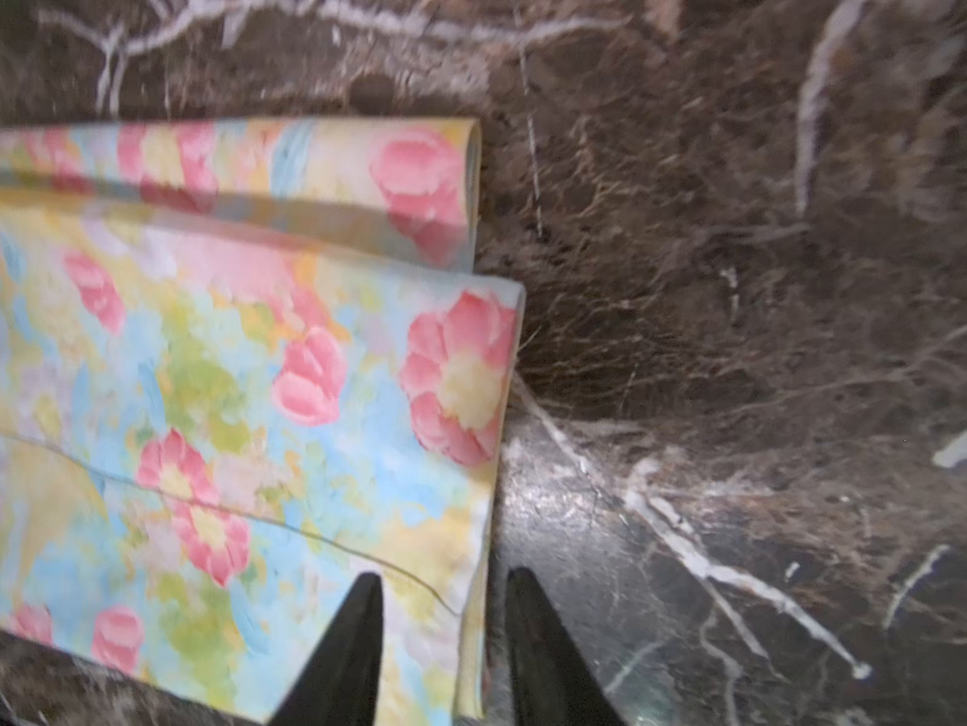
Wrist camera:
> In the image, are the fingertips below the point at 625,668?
no
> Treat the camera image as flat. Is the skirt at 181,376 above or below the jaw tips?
above
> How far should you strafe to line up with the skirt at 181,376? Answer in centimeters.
left: 10.7 cm
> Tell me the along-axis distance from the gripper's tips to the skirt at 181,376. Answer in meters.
0.080 m
